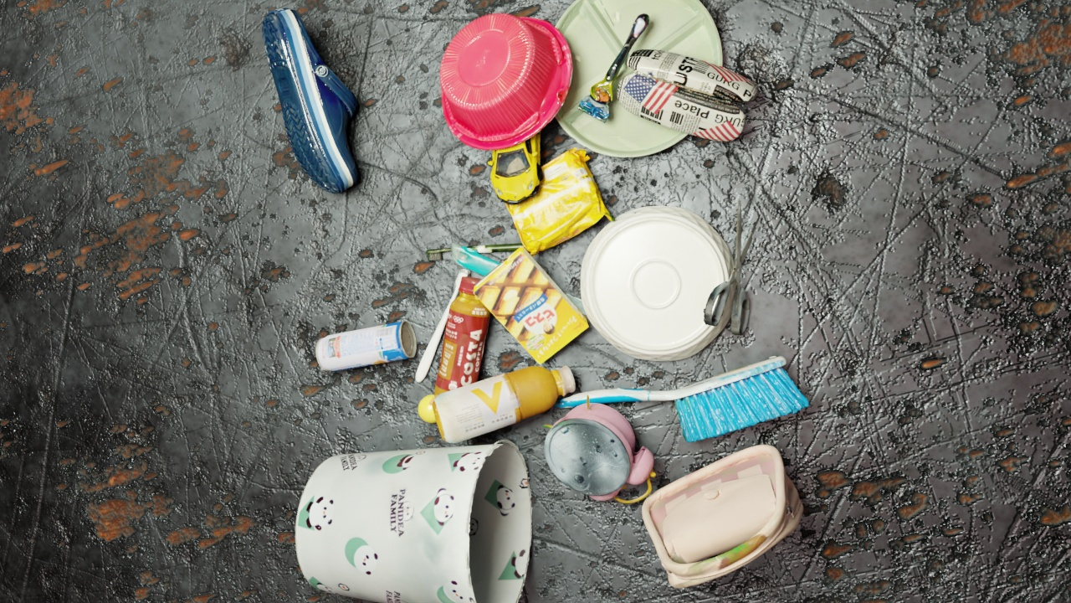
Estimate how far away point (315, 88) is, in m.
1.020
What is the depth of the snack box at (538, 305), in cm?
102.2
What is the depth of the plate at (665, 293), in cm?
99.7
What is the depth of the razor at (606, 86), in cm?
97.4
